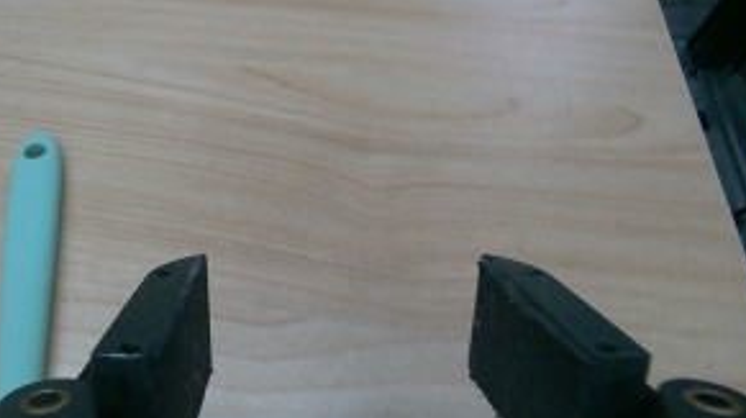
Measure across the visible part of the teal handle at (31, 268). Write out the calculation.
Real size ≈ 1.5 cm
Edges: (0, 266), (54, 270)
Size in pixels = √((54 - 0)² + (270 - 266)²) = 54 px
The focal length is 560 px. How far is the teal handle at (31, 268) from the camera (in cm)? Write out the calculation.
Depth = focal length · real size / size in pixels = 560 · 1.5 / 54 = 15.6 cm
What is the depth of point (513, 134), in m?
0.194
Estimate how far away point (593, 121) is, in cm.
19.9
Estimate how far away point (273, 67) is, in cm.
20.6
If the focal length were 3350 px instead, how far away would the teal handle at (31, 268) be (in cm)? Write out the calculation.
Depth = focal length · real size / size in pixels = 3350 · 1.5 / 54 = 93.1 cm
